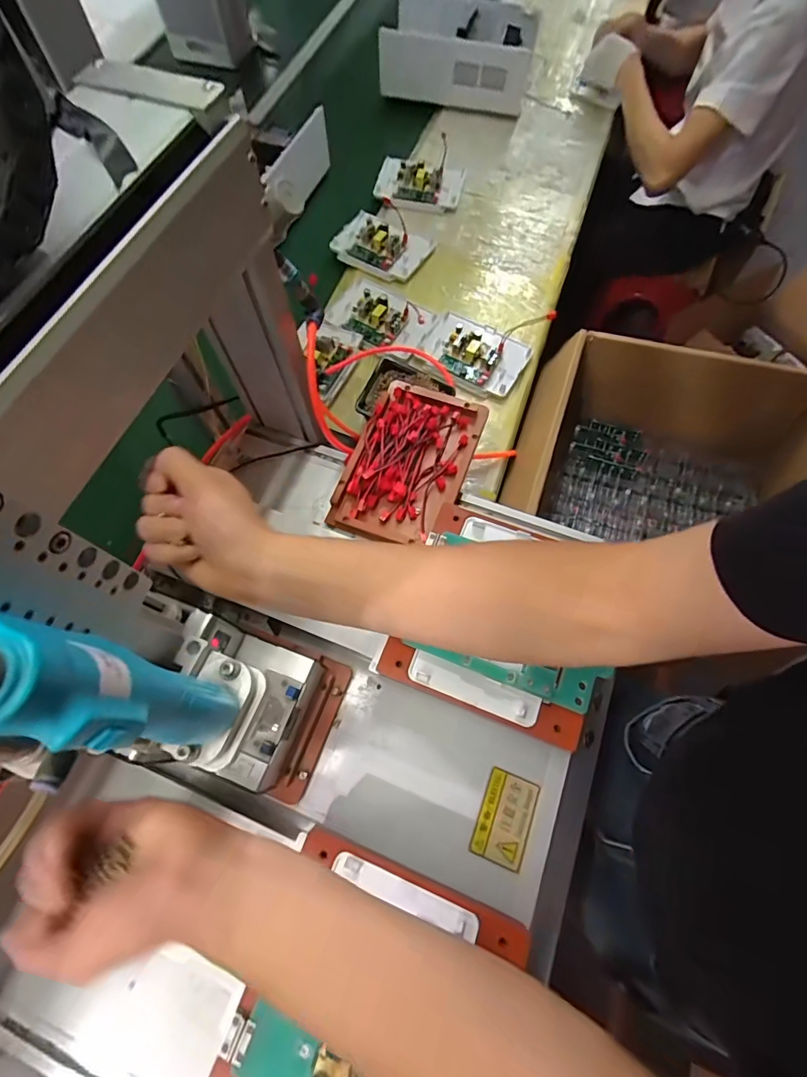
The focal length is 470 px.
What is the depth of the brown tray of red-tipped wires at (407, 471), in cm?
60.7
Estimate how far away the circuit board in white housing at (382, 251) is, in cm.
95.7
